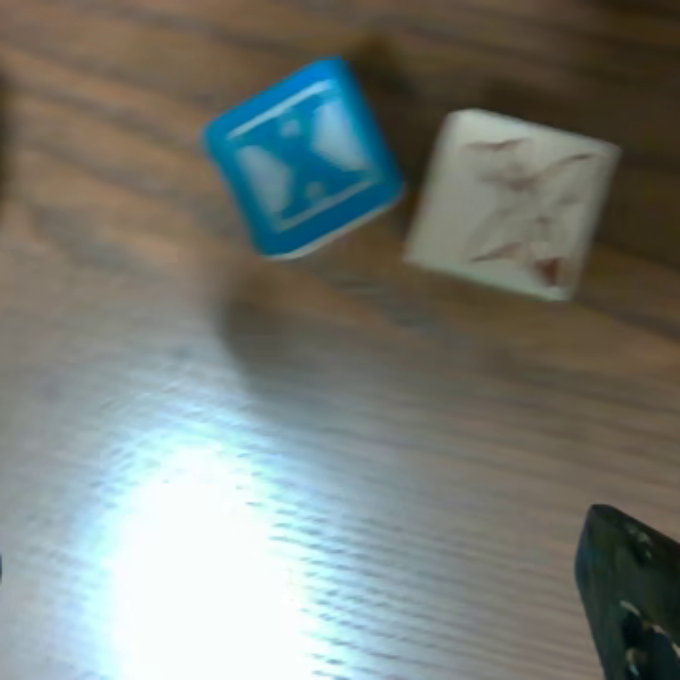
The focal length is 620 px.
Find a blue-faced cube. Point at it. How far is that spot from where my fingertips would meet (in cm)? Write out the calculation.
Where the fingertips would meet: at (274, 562), depth ≈ 9.5 cm
Blue-faced cube: at (299, 155), depth ≈ 12.0 cm
Ahead = object depth - fingertip depth = 12.0 - 9.5 = 2.5 cm
Right of the fingertips ≈ 0.5 cm
Down from the fingertips ≈ -7.0 cm
Total distance = √(ahead² + right² + down²) = √(2.5² + 0.5² + (-7.0)²) = 7.4 cm
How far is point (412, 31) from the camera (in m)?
0.142
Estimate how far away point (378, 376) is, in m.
0.153
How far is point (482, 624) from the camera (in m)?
0.157
